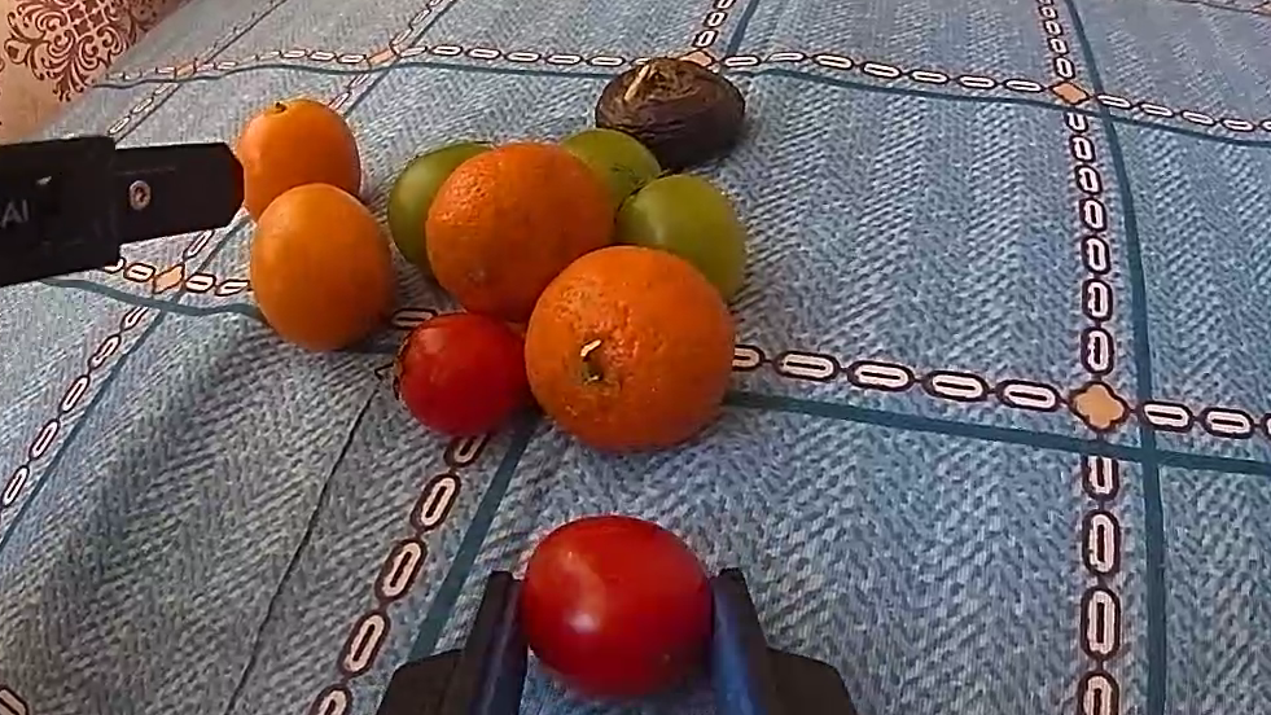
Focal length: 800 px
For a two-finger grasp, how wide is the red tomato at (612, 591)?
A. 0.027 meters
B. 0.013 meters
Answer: A.
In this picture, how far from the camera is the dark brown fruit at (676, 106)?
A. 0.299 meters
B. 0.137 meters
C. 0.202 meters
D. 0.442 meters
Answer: C.
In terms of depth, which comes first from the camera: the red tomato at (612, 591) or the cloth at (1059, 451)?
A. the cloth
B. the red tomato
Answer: B.
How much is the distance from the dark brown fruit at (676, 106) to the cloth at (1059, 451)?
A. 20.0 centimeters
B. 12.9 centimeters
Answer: B.
